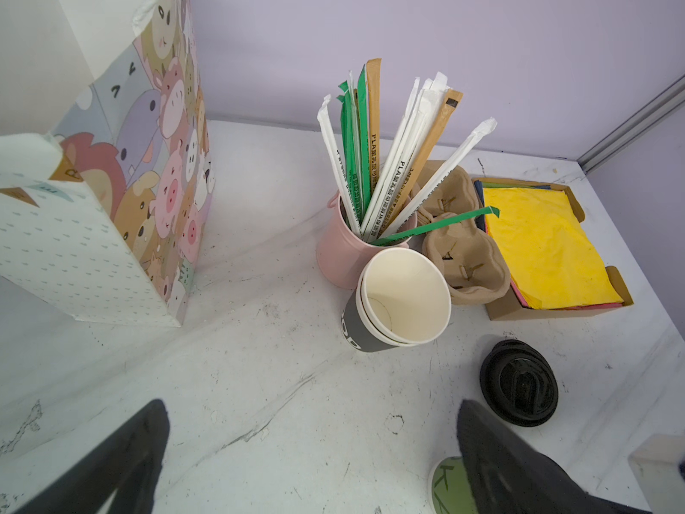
farther from lens, point (445, 37) or point (98, 485): point (445, 37)
point (357, 210) depth: 357 millimeters
point (72, 80) vs point (499, 274) nearer camera: point (72, 80)
